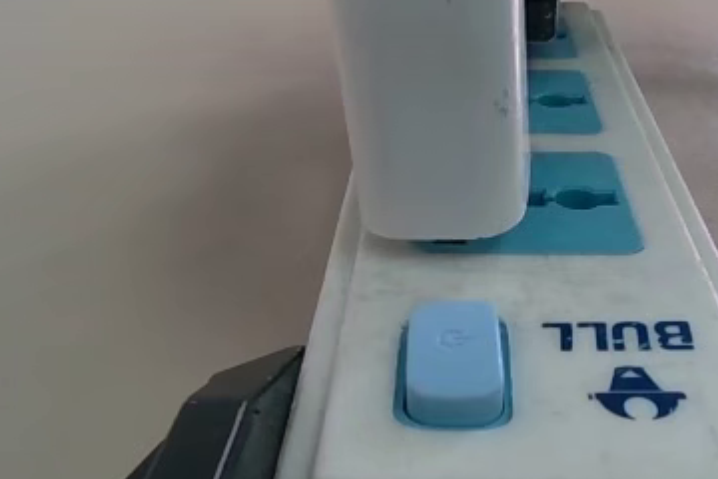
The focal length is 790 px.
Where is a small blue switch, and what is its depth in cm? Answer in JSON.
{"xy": [455, 354], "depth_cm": 8.8}
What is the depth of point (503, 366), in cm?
9.2
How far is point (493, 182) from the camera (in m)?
0.103
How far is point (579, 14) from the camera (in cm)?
20.0
